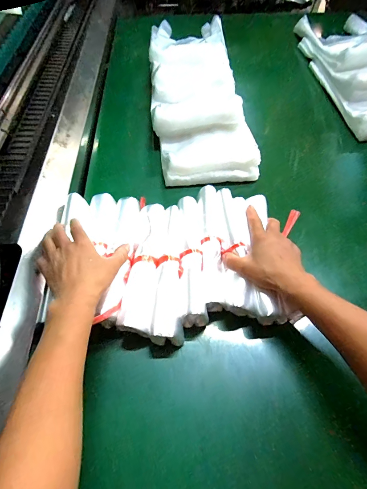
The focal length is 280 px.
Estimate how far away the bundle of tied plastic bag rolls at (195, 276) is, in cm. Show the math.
Edge pixels: (58, 219), (267, 219)
Real size ~ 33.1 cm
Apparent size = 267 - 58 = 209 px
Distance = focal length * real size / apparent size = 280 * 33.1 / 209 = 44.3 cm
